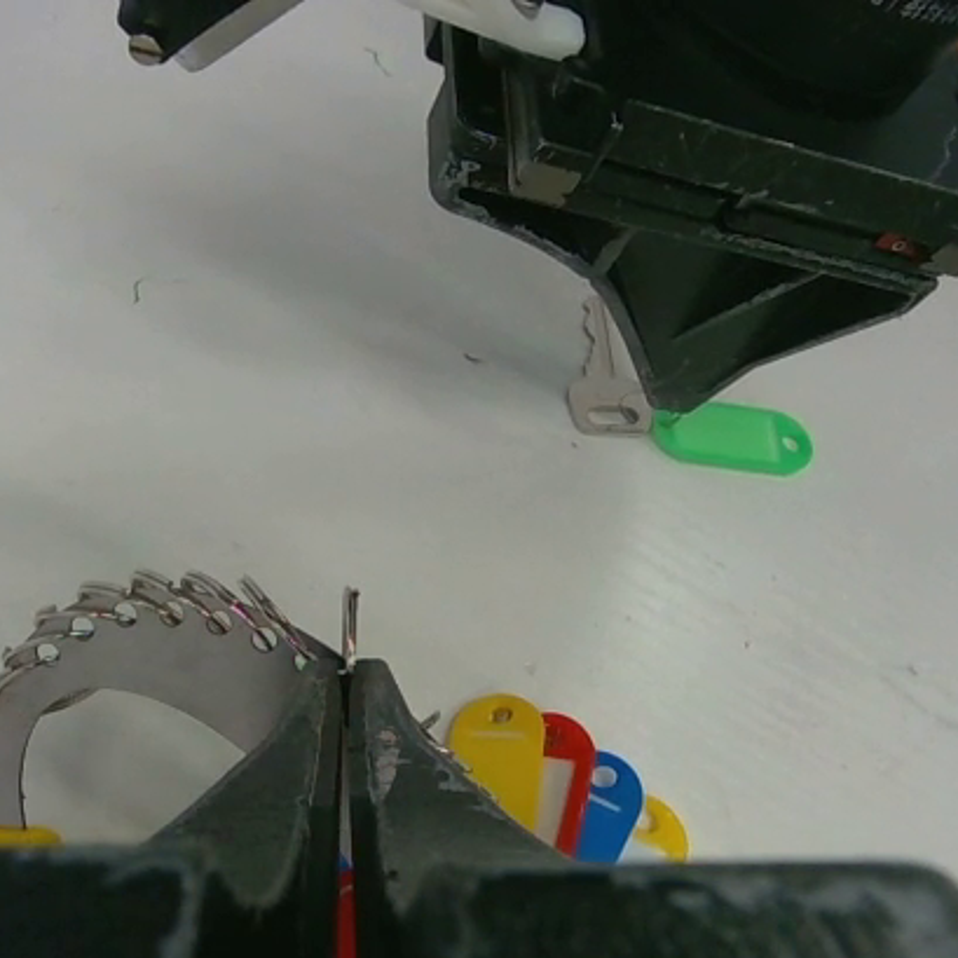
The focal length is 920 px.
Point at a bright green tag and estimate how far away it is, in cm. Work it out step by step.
Location: (724, 434)
Edge pixels: (655, 424), (810, 448)
Size in pixels = √((810 − 655)² + (448 − 424)²) = 157 px
True size ≈ 4.8 cm
Depth = focal length × true size / size in pixels = 920 × 4.8 / 157 = 28.1 cm
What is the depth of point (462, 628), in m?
0.23
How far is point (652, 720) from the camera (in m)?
0.23
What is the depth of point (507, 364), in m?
0.27
